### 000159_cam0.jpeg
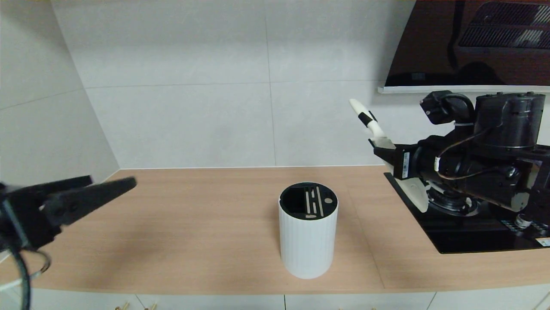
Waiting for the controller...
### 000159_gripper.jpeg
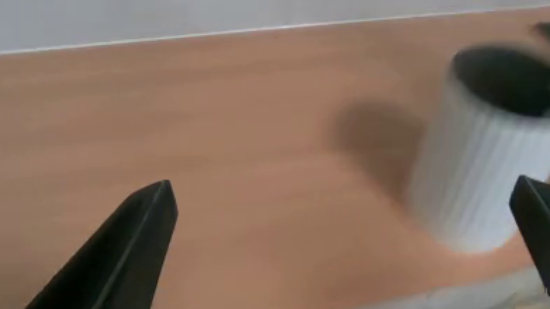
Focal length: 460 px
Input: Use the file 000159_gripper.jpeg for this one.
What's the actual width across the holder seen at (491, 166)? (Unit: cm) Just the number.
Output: 12.7
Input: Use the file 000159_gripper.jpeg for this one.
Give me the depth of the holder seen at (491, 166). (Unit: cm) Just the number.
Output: 44.0
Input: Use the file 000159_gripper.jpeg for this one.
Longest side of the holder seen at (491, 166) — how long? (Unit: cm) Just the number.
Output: 22.7
